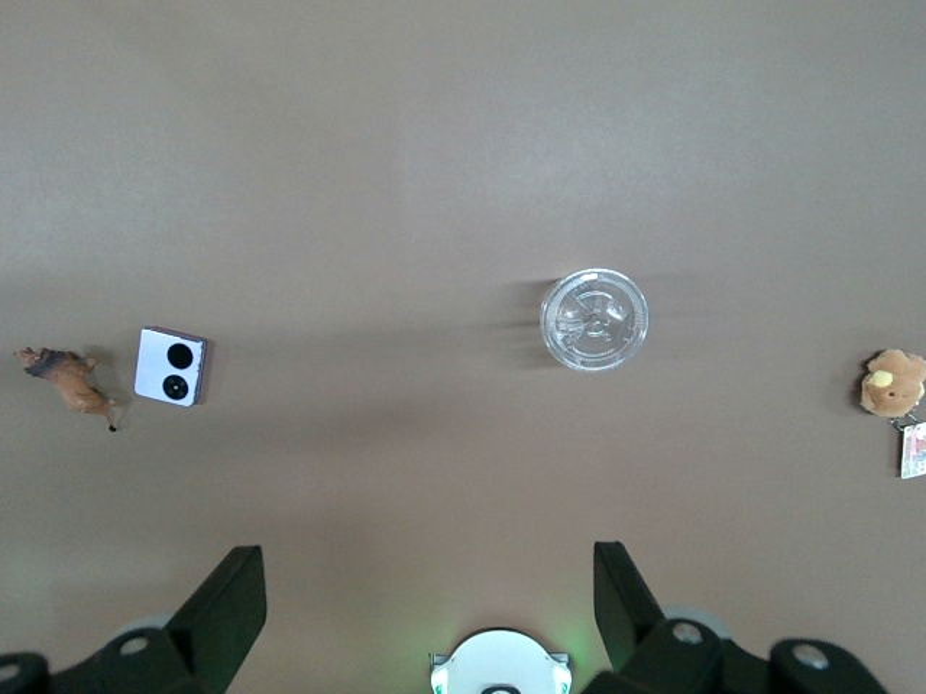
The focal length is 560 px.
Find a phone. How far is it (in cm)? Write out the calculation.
Location: (170, 366)
Endpoints: (167, 402), (176, 331)
Size in pixels = sqrt((176 - 167)^2 + (402 - 331)^2) = 72 px
Physical size ≈ 8.8 cm
Depth = focal length * physical size / size in pixels = 560 * 8.8 / 72 = 68.4 cm
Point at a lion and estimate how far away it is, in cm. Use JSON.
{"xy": [64, 379], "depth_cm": 65.7}
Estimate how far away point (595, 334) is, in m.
0.527
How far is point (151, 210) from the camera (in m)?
0.645
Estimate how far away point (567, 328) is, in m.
0.529
